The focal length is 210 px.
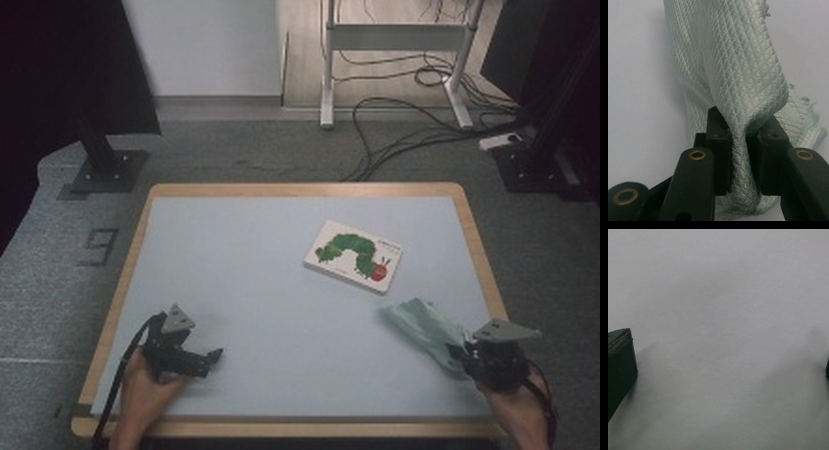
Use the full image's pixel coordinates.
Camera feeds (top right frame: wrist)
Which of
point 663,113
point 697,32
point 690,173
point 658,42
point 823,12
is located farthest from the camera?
point 823,12

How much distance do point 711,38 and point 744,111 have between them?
0.118ft

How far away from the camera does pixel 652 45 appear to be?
0.183 meters

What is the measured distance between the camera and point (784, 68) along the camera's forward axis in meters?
0.177

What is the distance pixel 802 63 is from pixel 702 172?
0.152 m

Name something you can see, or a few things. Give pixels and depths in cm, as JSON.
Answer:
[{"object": "cloth", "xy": [737, 81], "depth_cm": 8.6}]

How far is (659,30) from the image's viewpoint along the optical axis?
191 mm

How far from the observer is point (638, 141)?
14.1cm

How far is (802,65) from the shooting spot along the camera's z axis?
17.9 centimetres

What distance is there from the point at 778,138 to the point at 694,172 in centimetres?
3.3

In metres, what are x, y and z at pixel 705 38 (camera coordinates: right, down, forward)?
(-0.006, -0.035, 0.102)

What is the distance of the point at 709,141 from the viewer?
0.076 m

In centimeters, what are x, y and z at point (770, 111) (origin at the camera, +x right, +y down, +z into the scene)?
(2.2, 0.1, 8.7)

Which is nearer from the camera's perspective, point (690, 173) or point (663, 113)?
point (690, 173)

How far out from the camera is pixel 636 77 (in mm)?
167

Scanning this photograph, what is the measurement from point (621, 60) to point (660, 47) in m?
0.034

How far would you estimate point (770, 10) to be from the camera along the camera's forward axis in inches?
8.18

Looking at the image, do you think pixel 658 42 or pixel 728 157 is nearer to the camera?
pixel 728 157
